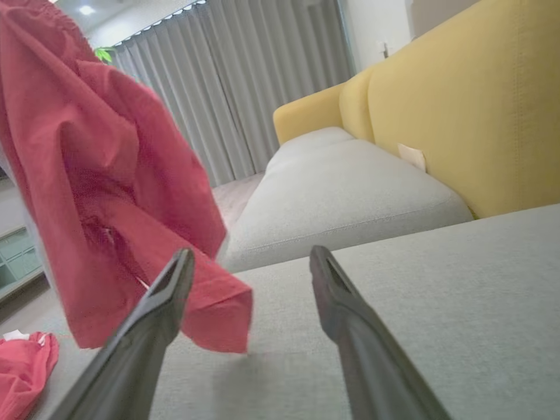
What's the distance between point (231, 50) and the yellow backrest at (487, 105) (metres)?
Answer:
Approximately 3.58 metres.
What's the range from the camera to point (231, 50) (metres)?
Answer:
The depth is 3.52 metres.
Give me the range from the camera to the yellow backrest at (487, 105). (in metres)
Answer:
Approximately 0.53 metres.
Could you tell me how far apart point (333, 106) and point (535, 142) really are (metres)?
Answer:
My estimate is 2.41 metres.
